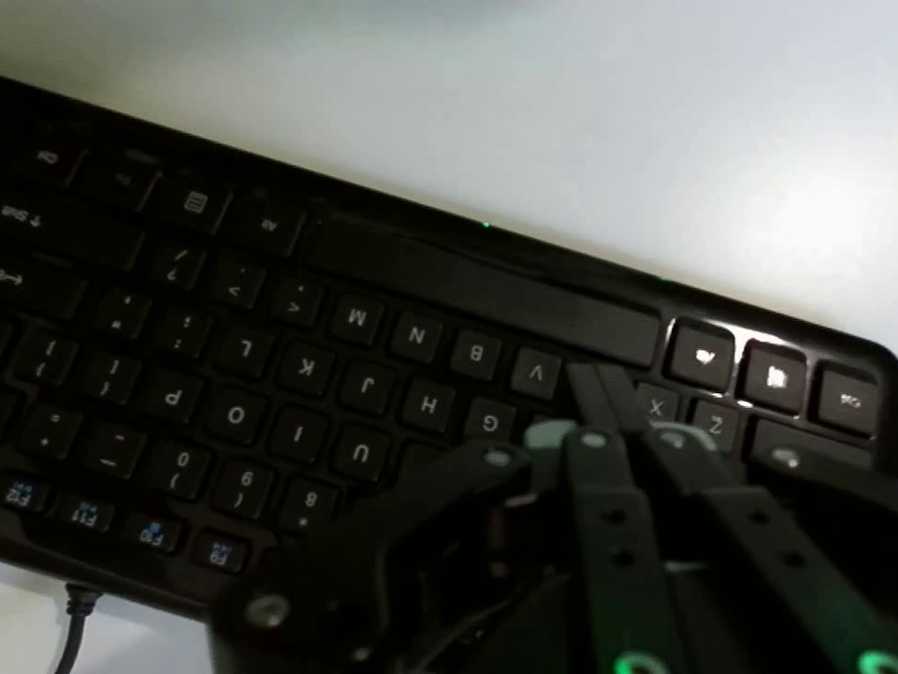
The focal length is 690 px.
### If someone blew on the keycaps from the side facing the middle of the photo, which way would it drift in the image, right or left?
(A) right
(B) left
B

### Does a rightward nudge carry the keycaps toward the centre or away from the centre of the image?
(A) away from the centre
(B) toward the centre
B

